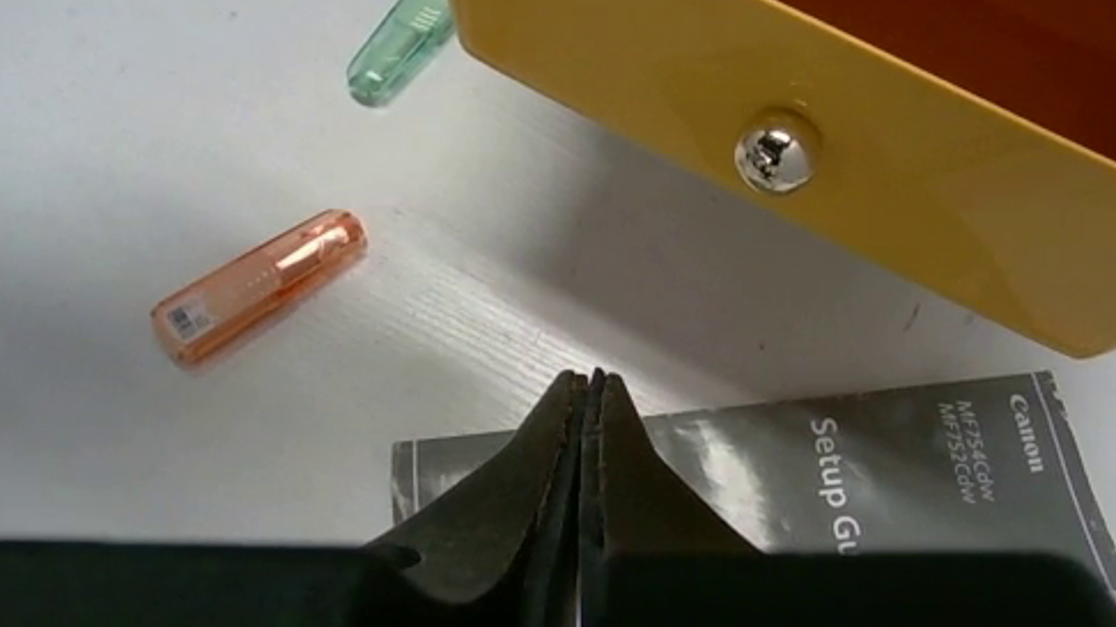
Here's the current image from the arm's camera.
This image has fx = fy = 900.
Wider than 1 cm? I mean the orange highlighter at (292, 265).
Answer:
yes
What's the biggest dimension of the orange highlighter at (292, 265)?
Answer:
8.5 cm
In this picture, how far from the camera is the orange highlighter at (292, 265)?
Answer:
34.8 cm
